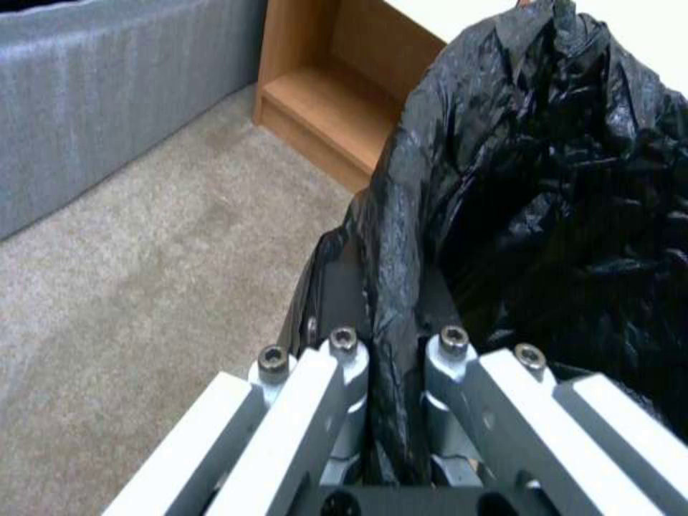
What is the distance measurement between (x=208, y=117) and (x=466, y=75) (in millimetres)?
654

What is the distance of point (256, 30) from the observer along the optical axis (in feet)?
2.39

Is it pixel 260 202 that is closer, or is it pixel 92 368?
pixel 92 368

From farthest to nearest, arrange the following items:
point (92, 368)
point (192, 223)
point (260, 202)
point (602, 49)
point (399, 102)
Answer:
point (399, 102), point (260, 202), point (192, 223), point (92, 368), point (602, 49)

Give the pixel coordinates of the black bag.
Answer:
[545,185]

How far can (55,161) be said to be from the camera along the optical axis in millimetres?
434

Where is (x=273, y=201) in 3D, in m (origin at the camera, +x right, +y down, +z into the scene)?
(-0.124, -0.075, 0.628)

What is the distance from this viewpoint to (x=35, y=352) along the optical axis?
374mm

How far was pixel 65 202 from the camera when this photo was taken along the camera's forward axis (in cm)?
47.1

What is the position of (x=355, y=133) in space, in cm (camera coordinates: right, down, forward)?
(2.7, -18.9, 71.6)

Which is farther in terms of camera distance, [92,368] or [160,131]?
[160,131]

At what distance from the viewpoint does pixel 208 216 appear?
0.56 metres

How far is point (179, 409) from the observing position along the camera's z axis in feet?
1.29

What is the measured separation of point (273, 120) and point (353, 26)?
30.4cm

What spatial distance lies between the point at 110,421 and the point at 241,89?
1.932 ft

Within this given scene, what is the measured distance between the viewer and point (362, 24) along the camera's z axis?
0.85 metres

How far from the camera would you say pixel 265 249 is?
0.56 meters

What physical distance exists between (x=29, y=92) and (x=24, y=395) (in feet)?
0.79
